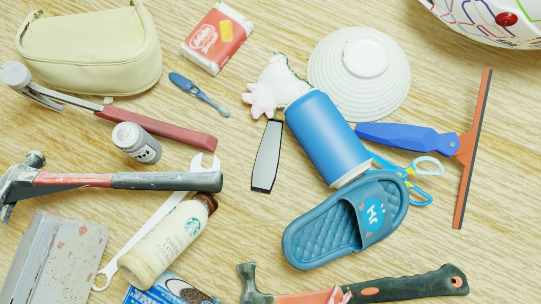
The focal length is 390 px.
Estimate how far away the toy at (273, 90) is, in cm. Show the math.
Edge pixels: (252, 117), (299, 77)
Actual span across the view ≈ 10.2 cm
Span in the image = √((299 − 252)² + (117 − 77)²) = 62 px
Depth = focal length × actual span ÷ span in the image = 390 × 10.2 ÷ 62 = 64.2 cm
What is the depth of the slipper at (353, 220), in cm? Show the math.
Edge pixels: (285, 258), (408, 189)
Actual span across the view ≈ 20.3 cm
Span in the image = √((408 − 285)² + (258 − 189)²) = 141 px
Depth = focal length × actual span ÷ span in the image = 390 × 20.3 ÷ 141 = 56.1 cm
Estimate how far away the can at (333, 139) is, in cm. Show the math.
Edge pixels: (299, 97), (355, 178)
Actual span across the view ≈ 15.1 cm
Span in the image = √((355 − 299)² + (178 − 97)²) = 98 px
Depth = focal length × actual span ÷ span in the image = 390 × 15.1 ÷ 98 = 60.1 cm
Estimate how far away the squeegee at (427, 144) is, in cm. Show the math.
Edge pixels: (486, 68), (454, 228)
Actual span across the view ≈ 25.5 cm
Span in the image = √((486 − 454)² + (228 − 68)²) = 163 px
Depth = focal length × actual span ÷ span in the image = 390 × 25.5 ÷ 163 = 61.0 cm
